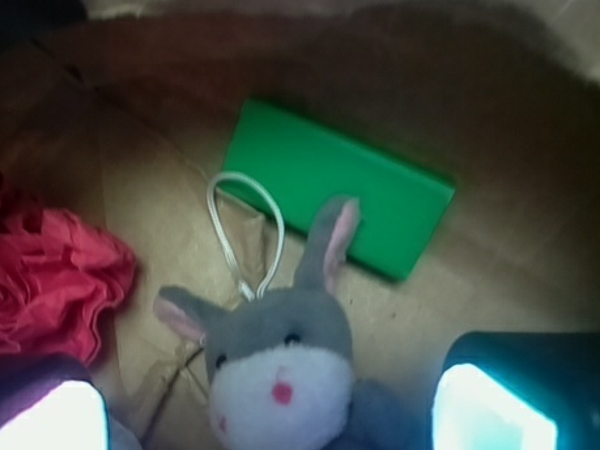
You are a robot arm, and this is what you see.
**Question:** From the viewpoint of this shot, is the green block at (337, 186) under 6.9cm away? Yes or no?
**Answer:** no

**Question:** distance from the green block at (337, 186) to the red paper at (9, 274) (cm)? Round it. Just the number.
**Answer:** 9

**Question:** In this picture, how far from the camera is the spot at pixel (387, 403) (cm)? Round it. Just the number.
**Answer:** 9

**Question:** distance from camera to the red paper at (9, 274) (cm)? Round it. Just the number.
**Answer:** 11

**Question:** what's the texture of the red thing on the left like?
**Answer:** it looks crumpled, with lots of creases and folds.

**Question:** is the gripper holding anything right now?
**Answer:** no, the gripper's jaws look open and aren't gripping anything.

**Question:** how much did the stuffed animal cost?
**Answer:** i can't tell what it cost from a photo.

